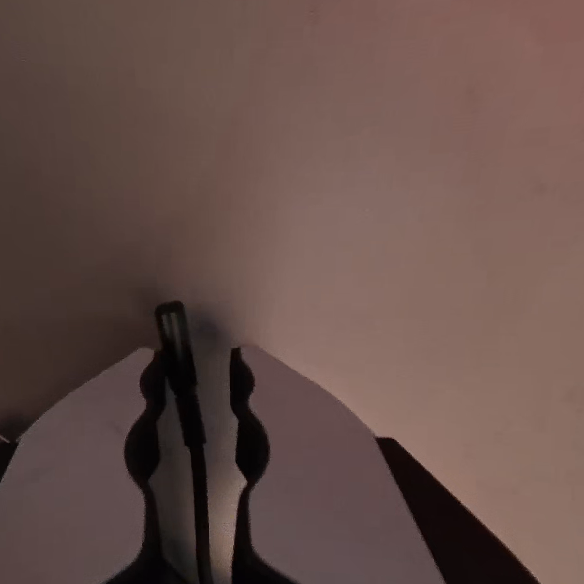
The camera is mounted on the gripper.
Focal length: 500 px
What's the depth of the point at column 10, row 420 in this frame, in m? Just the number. 0.131
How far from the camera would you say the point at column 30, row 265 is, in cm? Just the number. 13.5
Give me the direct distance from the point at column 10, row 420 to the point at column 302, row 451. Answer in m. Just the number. 0.094
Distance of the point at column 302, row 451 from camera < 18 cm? yes
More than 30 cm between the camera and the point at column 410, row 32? no
